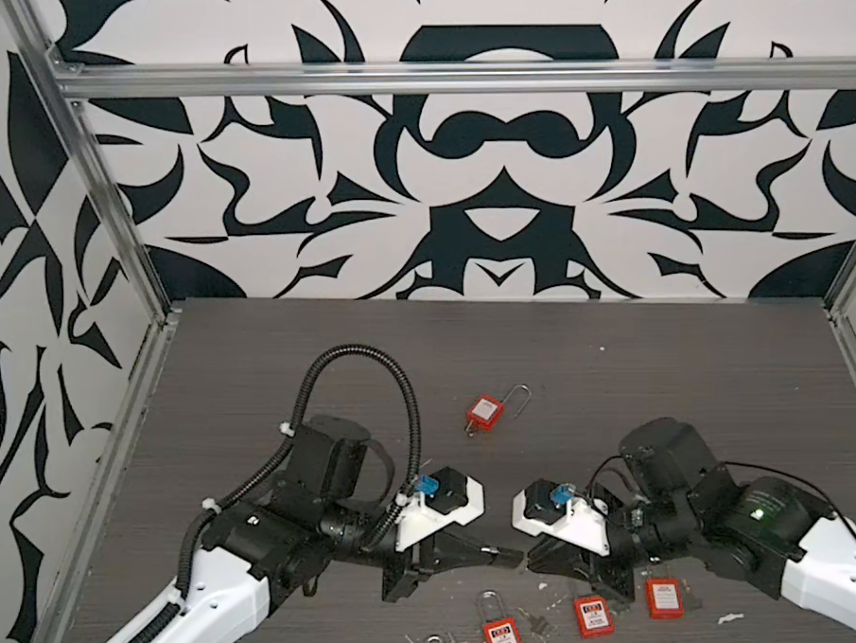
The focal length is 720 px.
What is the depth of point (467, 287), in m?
1.268
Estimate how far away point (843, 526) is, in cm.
53.5
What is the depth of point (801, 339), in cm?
121.1
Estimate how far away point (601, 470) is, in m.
0.654
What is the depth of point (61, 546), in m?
1.000
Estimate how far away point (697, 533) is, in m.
0.580
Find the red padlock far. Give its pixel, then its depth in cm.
(486, 410), 108.1 cm
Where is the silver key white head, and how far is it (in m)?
(538, 625), 0.884 m
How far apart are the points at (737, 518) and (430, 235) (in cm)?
76.5
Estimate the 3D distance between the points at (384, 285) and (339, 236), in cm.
12.9
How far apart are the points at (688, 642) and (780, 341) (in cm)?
57.3
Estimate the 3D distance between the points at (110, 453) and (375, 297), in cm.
49.4
